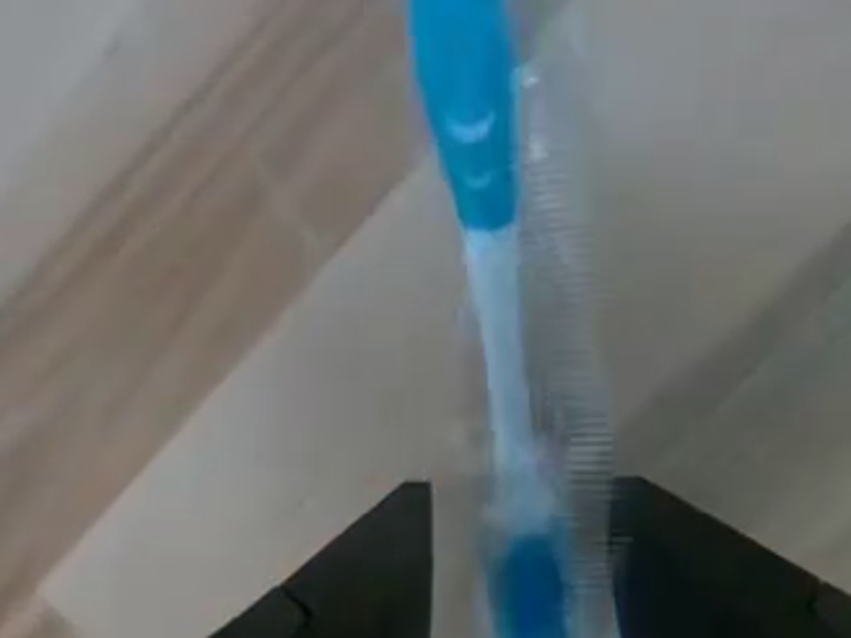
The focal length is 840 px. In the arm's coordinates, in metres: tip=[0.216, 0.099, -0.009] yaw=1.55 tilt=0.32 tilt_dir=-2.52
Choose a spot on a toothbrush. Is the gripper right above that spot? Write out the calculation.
Toothbrush: at (460, 32)
Where the gripper would land: (532, 505)
Error right in the picture ≈ -0.008 m
Error up in the picture ≈ 0.061 m
Picture right, in the arm's axes = (cos(yaw), sin(yaw)) = (cos(1.55), sin(1.55)) = (0.021, 1.000)
Picture up, in the arm's axes = (-sin(yaw), cos(yaw)) = (-1.000, 0.021)
Move = error right × picture right + error up × picture up = -0.008 × (0.021, 1.000) + 0.061 × (-1.000, 0.021) = (-0.061, -0.007) m
Target = tip + move = (0.216, 0.099) + (-0.061, -0.007) = (0.155, 0.092) m
Length of the move = √((-0.061)² + (-0.007)²) = 0.061 m
Lined up (within 0.02 m)? 0.061 ≥ 0.02, so no
